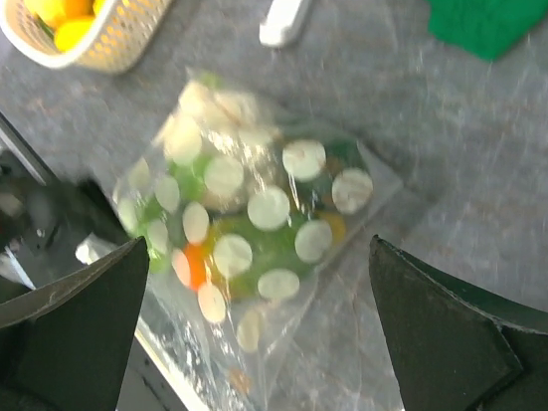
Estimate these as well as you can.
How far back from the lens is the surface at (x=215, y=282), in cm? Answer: Around 27.4 cm.
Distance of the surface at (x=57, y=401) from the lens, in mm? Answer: Depth: 83 mm.
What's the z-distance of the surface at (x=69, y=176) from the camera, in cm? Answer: Its depth is about 52.2 cm.
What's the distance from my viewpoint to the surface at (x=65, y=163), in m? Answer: 0.532 m.
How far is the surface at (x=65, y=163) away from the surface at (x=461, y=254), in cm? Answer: My estimate is 50.2 cm.
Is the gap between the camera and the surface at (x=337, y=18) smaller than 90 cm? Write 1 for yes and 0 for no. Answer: 1
